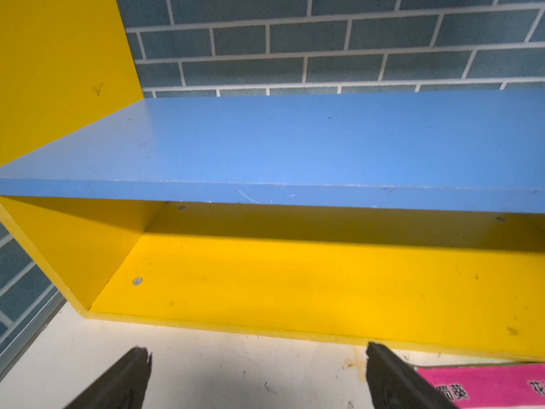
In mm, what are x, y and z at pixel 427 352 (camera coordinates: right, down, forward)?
(123, 111, 185)

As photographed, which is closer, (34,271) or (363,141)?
(363,141)

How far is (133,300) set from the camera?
0.676 ft

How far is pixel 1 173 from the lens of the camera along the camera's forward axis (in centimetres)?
13.0

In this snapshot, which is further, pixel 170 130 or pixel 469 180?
pixel 170 130

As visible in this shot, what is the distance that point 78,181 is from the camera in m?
0.12

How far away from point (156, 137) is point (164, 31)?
0.32 m

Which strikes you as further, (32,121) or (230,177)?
(32,121)

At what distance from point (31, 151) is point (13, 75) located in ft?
0.15

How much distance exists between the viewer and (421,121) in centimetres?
18.7

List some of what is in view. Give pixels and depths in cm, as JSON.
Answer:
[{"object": "pink bag", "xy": [503, 385], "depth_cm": 16.8}]

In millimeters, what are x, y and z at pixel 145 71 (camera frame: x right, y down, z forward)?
(-232, -224, 414)

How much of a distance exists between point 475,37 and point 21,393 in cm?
63.8

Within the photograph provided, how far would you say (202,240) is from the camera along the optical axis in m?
0.27

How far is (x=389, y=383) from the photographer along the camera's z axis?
0.07 m

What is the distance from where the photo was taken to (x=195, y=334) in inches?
7.59

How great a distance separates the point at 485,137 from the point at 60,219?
0.31m

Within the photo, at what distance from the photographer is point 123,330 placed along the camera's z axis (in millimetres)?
194
